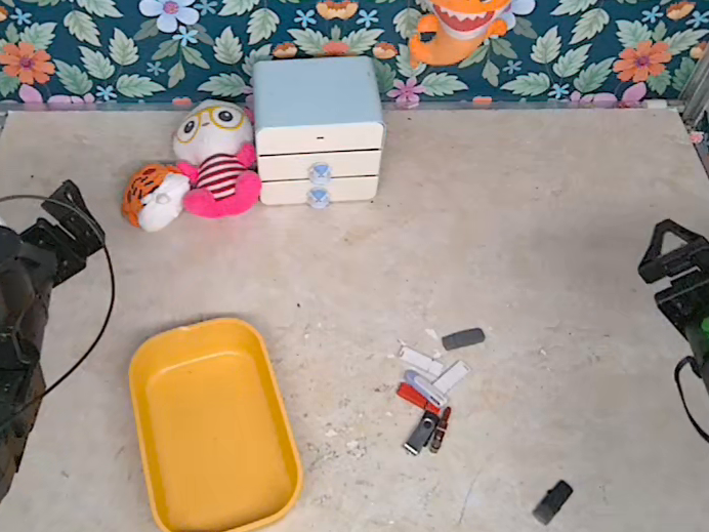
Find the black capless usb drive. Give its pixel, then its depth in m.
(546, 508), 0.832 m
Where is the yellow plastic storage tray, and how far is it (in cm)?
(219, 458), 88.0 cm
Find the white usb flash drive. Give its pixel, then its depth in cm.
(412, 360), 94.7 cm
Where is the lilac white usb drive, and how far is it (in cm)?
(457, 371), 94.3 cm
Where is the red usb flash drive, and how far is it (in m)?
(411, 393), 0.919 m
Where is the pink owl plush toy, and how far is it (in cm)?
(216, 145), 108.5 cm
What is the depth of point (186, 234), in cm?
107.0
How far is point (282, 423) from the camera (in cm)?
84.4
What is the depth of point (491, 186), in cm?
113.9
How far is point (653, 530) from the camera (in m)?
0.837
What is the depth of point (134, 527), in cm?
82.7
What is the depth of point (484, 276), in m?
1.032
